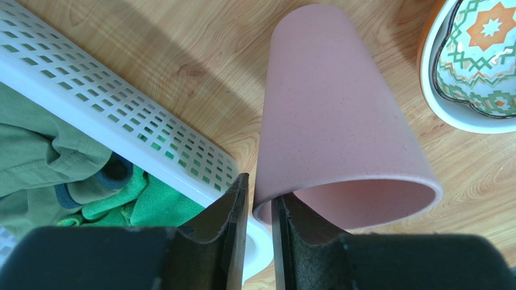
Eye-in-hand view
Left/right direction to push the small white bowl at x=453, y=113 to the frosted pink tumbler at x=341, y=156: left.
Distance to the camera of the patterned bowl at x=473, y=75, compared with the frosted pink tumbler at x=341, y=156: farther.
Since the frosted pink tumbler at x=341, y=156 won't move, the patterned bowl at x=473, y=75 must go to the left in the image to meet it.
